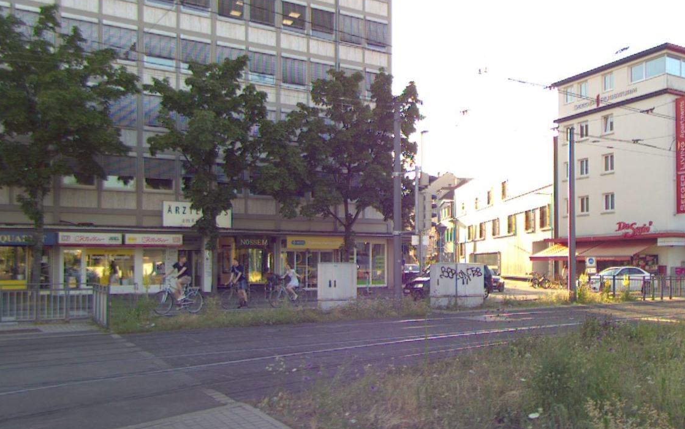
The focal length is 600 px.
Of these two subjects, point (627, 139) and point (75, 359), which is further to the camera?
point (627, 139)

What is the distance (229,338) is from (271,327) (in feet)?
6.51

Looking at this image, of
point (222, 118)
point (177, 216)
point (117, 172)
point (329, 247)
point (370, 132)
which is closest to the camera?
point (222, 118)

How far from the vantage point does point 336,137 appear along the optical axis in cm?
2950

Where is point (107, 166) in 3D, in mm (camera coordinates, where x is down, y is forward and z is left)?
(-2191, 31539, 11439)

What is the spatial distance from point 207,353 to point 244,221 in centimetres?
2437

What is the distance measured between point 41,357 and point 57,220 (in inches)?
807

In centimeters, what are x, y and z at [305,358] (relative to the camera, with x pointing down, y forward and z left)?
(222, 973, 58)

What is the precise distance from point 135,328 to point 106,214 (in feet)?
63.0

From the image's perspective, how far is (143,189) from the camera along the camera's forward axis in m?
32.2

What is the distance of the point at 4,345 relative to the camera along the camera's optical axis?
11.7 metres

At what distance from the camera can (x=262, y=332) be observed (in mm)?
12960

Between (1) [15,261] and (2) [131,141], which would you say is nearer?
(2) [131,141]

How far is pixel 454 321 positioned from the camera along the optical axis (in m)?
15.0

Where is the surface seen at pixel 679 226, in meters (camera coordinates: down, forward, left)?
(0.71, 39.08, -23.15)

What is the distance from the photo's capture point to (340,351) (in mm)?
10241

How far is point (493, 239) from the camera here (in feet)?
215

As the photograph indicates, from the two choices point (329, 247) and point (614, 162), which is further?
point (614, 162)

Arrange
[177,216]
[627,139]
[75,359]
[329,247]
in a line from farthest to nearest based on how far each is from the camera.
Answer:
[627,139], [329,247], [177,216], [75,359]

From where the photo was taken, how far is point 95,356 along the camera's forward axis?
32.9 ft

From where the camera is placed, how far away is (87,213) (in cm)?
3116

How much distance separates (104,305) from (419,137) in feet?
73.6

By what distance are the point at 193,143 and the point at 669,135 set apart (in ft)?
102
